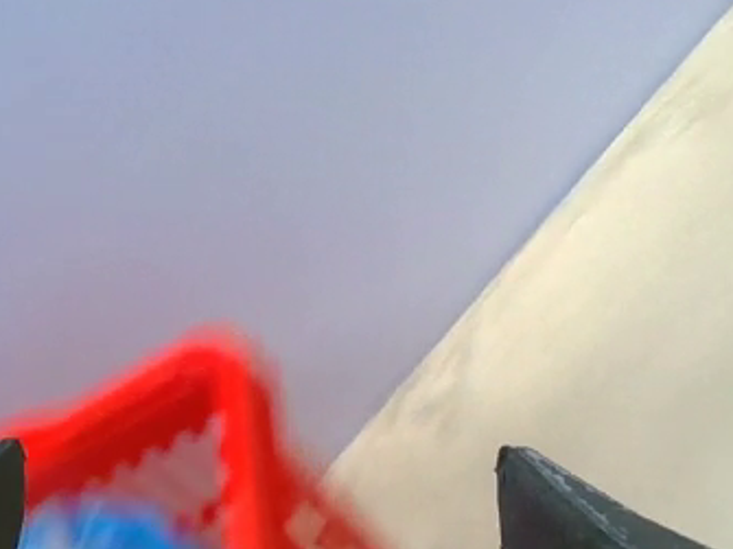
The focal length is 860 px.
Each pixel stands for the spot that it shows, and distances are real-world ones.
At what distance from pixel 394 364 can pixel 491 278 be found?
0.09m

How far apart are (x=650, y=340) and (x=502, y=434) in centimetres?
9.9

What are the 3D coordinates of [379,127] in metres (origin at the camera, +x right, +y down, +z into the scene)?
(0.006, -0.080, 0.478)

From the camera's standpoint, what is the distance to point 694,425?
44.9cm

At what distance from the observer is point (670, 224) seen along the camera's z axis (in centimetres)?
52.7

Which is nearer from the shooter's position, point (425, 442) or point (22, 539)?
point (22, 539)

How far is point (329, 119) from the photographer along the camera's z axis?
18.02 inches

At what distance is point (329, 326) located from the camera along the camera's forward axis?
0.51 meters

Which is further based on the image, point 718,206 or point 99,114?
point 718,206

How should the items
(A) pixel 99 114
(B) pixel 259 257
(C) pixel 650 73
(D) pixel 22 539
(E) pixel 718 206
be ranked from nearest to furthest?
(D) pixel 22 539 → (A) pixel 99 114 → (B) pixel 259 257 → (E) pixel 718 206 → (C) pixel 650 73

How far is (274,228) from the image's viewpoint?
465mm

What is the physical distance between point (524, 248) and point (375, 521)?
0.20 m

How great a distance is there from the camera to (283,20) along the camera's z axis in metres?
0.42

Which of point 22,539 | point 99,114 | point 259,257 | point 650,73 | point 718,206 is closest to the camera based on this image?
point 22,539

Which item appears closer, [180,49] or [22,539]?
[22,539]

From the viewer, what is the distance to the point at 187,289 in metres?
0.45

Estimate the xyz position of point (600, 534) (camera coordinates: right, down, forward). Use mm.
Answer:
(28, 31, 103)

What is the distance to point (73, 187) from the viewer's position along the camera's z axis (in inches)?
15.37

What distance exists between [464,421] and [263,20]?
0.26 metres

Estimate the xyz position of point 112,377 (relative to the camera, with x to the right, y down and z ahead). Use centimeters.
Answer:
(-13.5, 5.4, 44.1)

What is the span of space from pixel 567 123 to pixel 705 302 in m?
0.15

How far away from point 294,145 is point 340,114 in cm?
3.1

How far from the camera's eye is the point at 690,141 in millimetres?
556
